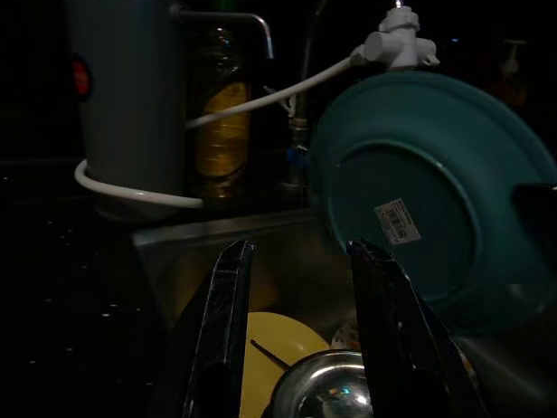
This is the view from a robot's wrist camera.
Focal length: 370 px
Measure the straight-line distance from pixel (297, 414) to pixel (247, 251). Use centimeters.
26.1 cm.
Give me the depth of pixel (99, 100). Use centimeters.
35.2 cm.
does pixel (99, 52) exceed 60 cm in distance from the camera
No.
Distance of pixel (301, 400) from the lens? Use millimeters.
314 mm.
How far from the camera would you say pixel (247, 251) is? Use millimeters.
97 mm.
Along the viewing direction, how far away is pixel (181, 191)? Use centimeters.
43.2 cm.
